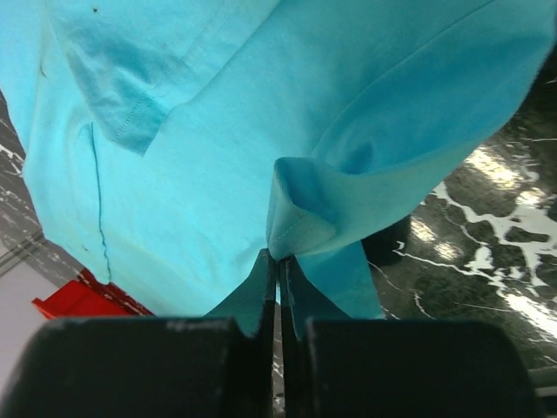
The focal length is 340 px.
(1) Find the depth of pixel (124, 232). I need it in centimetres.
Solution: approximately 39.0 centimetres
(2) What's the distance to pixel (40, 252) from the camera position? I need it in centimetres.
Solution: approximately 68.4 centimetres
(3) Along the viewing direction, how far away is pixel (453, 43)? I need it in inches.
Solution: approximately 4.9 inches
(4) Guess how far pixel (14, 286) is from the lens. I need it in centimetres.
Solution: approximately 83.3 centimetres
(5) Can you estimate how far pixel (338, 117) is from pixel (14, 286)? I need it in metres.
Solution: approximately 0.987 metres
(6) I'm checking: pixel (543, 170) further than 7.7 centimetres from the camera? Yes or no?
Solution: yes
